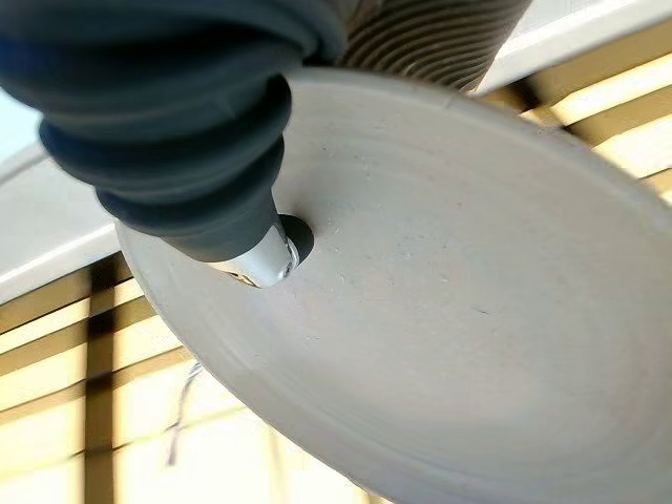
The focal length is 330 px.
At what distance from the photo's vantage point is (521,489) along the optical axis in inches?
7.19

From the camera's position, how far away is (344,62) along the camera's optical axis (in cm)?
8.6

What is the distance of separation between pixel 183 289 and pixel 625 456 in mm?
217

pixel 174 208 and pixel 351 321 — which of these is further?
pixel 351 321

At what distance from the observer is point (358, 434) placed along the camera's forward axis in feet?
0.688

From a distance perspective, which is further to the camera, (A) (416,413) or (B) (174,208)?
(A) (416,413)

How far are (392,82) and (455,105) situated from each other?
0.014 m

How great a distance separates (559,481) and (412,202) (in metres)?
0.179

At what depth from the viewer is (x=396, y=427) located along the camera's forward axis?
0.195m

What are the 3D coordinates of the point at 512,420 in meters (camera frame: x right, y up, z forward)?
(0.092, -0.073, 0.159)

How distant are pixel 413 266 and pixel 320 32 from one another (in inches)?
3.66

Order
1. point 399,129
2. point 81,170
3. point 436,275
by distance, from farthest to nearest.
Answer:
point 436,275 → point 399,129 → point 81,170

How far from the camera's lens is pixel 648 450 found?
0.120m

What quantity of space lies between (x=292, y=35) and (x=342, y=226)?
7.6 cm

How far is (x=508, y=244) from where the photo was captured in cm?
11.0

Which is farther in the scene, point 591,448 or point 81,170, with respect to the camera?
point 591,448

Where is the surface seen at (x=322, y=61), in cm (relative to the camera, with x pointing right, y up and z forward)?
(0.1, 5.0, 8.1)

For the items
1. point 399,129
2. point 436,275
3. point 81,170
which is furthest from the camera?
point 436,275

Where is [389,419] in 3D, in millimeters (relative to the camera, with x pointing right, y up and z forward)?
(41, -89, 196)

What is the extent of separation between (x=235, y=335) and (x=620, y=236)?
0.549 ft

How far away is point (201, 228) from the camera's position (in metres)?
0.071

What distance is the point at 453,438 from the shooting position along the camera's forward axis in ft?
0.600

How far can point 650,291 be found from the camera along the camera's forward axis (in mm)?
81
